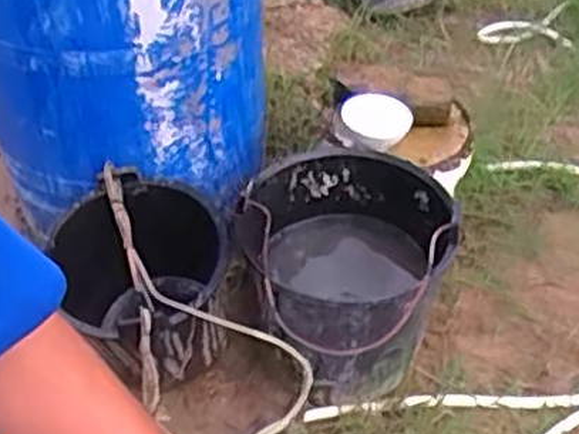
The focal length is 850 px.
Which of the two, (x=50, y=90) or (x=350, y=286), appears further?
(x=350, y=286)

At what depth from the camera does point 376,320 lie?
57.18 inches

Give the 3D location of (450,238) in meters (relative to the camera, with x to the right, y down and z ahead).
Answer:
(0.275, 0.037, 1.465)

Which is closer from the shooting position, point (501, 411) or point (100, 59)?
point (100, 59)

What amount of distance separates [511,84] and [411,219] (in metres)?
0.807

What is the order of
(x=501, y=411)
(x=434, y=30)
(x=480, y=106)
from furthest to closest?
1. (x=434, y=30)
2. (x=480, y=106)
3. (x=501, y=411)

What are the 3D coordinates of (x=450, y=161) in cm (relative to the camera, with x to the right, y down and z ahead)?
(31.4, -10.8, 167.6)

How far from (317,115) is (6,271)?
1.713 meters

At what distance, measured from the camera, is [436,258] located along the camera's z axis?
1.442 metres

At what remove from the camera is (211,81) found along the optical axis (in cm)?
153.1

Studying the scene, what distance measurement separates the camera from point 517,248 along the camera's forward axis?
192.8cm

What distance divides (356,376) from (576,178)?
844mm

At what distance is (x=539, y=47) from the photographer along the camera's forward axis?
2.329 meters

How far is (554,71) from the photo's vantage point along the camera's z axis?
2268mm

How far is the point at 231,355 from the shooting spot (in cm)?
167.2

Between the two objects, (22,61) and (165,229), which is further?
(165,229)

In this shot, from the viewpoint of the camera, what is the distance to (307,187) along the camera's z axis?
1.647 m

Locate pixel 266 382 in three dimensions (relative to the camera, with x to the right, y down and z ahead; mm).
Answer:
(-44, 319, 1640)

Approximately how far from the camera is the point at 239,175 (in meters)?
1.737

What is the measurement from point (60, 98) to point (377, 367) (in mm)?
722

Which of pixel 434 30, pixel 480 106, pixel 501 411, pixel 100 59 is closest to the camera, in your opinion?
pixel 100 59

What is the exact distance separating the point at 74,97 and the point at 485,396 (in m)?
0.924

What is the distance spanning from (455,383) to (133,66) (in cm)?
83.4
